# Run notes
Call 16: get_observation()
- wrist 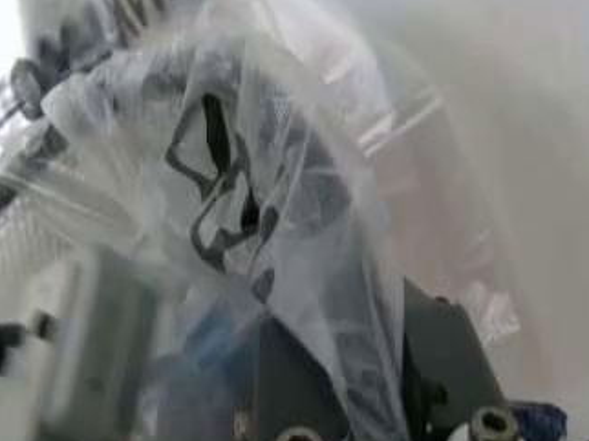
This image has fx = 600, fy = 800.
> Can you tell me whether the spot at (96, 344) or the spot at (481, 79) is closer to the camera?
The spot at (96, 344)
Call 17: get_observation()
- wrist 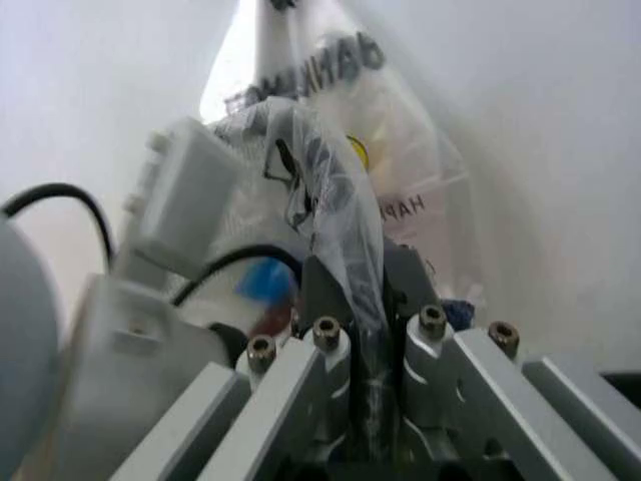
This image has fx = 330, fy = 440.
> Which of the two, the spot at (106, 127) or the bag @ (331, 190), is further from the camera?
The spot at (106, 127)
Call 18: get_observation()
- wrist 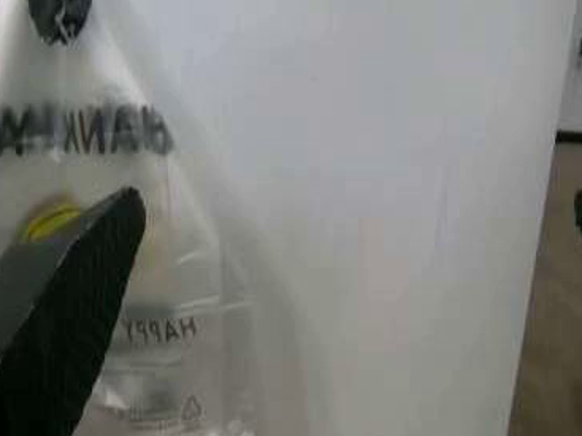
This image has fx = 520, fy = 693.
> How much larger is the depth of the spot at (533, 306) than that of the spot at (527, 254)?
Around 71.5 centimeters
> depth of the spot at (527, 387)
Around 102.5 centimeters
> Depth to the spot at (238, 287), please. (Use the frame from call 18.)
Around 49.2 centimeters
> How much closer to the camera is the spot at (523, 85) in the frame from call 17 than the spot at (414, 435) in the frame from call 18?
24.9 centimeters
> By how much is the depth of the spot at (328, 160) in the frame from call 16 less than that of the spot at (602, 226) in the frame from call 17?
28.4 centimeters
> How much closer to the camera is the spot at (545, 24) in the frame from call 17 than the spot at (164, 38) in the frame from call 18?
13.7 centimeters
